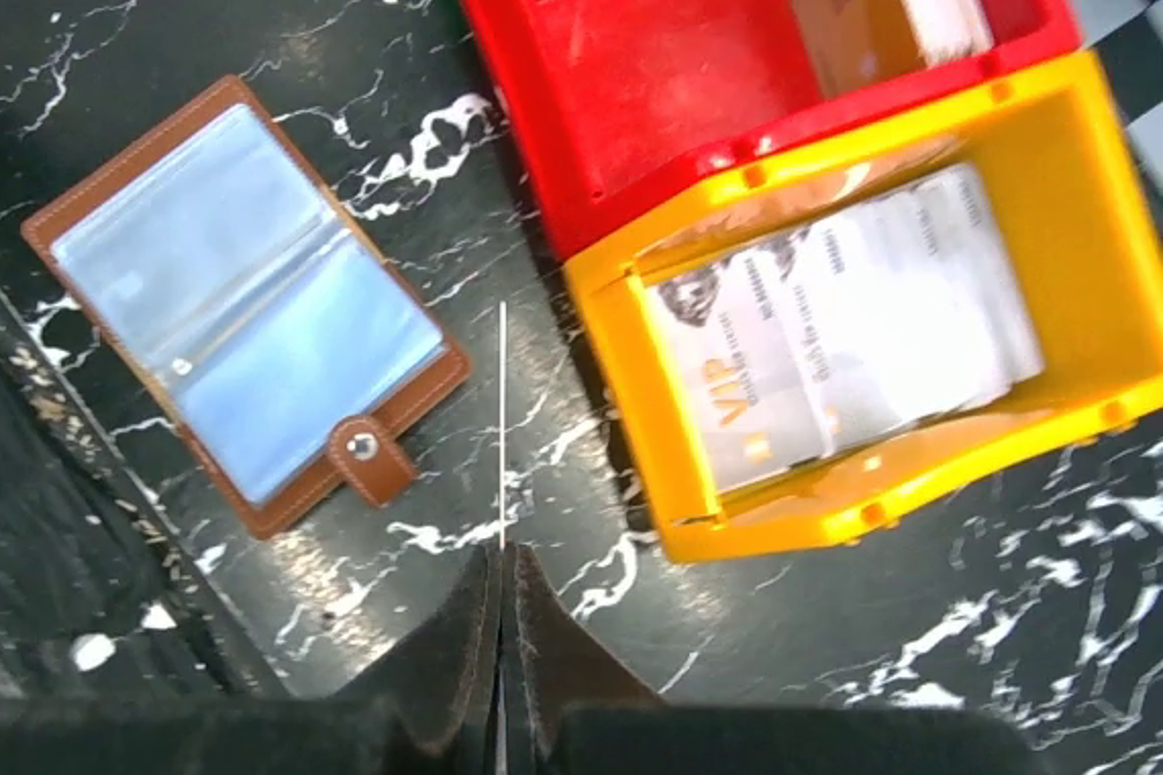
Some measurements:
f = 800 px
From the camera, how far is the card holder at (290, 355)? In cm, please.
30.2 cm.
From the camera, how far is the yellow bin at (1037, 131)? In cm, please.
28.0 cm.
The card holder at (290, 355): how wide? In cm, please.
10.2 cm.
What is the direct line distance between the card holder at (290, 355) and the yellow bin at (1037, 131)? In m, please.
0.281 m.
